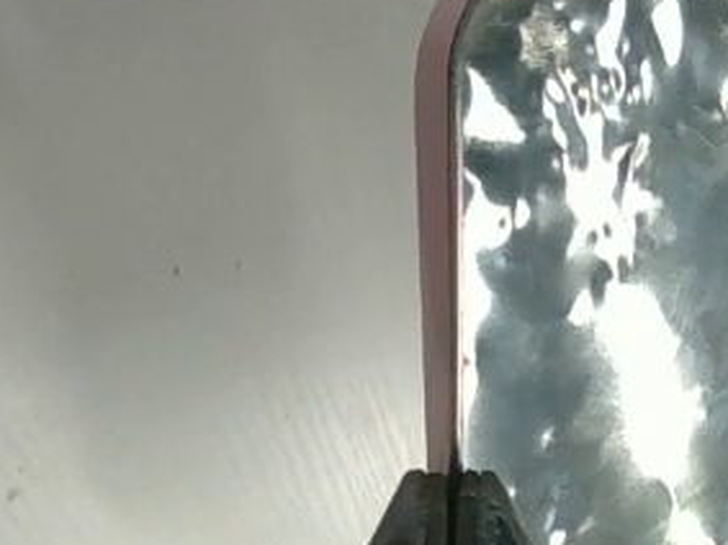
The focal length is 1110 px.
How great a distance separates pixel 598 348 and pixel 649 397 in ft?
0.05

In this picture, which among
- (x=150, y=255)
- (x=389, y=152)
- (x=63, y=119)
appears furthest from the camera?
(x=389, y=152)

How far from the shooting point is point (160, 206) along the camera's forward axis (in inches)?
11.65

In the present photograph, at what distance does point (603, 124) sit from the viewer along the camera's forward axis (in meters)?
0.15

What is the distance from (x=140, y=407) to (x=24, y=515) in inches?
1.58

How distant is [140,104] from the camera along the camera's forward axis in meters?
0.29

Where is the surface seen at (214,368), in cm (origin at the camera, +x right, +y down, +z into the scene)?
(-4.1, 2.8, 32.0)

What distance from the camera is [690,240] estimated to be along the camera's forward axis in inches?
6.32

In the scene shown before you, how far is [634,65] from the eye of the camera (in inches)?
5.74

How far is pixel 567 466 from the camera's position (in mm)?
159

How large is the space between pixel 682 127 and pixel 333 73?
19.0cm

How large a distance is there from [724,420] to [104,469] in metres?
0.18

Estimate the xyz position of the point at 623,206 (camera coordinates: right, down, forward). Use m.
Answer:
(0.036, -0.009, 0.152)

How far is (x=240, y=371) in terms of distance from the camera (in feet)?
1.08

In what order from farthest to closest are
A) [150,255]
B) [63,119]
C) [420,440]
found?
[420,440] > [150,255] > [63,119]

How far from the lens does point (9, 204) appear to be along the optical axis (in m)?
0.27

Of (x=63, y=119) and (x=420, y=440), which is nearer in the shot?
(x=63, y=119)

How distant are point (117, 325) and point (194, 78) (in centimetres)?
6.7

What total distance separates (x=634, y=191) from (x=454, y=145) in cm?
3.5

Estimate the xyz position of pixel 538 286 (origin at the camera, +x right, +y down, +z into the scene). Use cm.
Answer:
(2.4, 0.2, 14.8)

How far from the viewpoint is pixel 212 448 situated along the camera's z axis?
324mm

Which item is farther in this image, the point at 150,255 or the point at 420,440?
the point at 420,440
